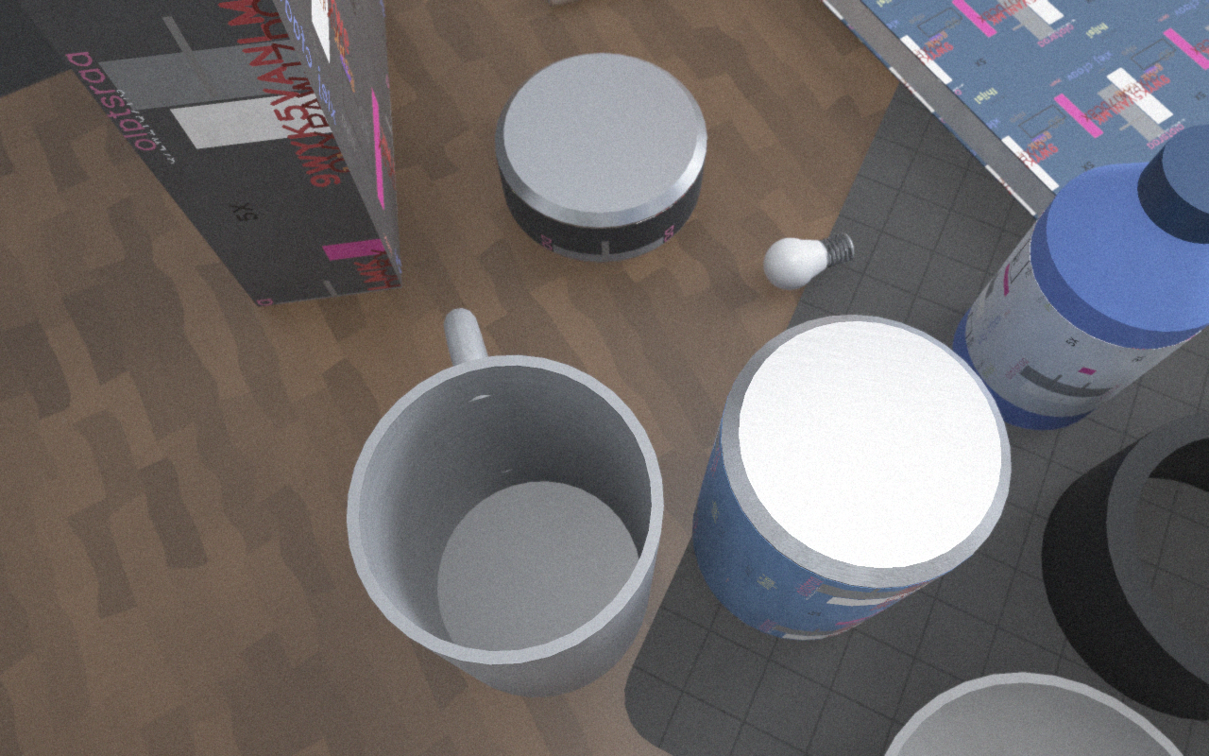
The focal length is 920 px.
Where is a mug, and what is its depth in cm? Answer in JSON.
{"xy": [509, 518], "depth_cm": 33.6}
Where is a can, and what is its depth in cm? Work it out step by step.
Position in the image: (846, 475)
Opposite edges: (764, 345), (910, 593)
Span in pixels = √((910 - 764)² + (593 - 345)²) = 288 px
Real span ≈ 7.2 cm
Distance from the camera = focal length × real span / span in pixels = 920 × 7.2 / 288 = 23.0 cm
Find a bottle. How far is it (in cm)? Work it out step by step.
Position in the image: (1097, 288)
Opposite edges: (1052, 200), (1167, 355)
Span in pixels = √((1167 - 1052)² + (355 - 200)²) = 193 px
Real span ≈ 5.9 cm
Distance from the camera = focal length × real span / span in pixels = 920 × 5.9 / 193 = 28.1 cm
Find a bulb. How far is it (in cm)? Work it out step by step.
Position in the image: (805, 259)
Opposite edges: (766, 275), (846, 235)
Span in pixels = √((846 - 766)² + (275 - 235)²) = 89 px
Real span ≈ 3.7 cm
Distance from the camera = focal length × real span / span in pixels = 920 × 3.7 / 89 = 38.2 cm
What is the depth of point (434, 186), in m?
0.398
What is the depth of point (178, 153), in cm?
28.4
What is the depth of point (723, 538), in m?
0.267
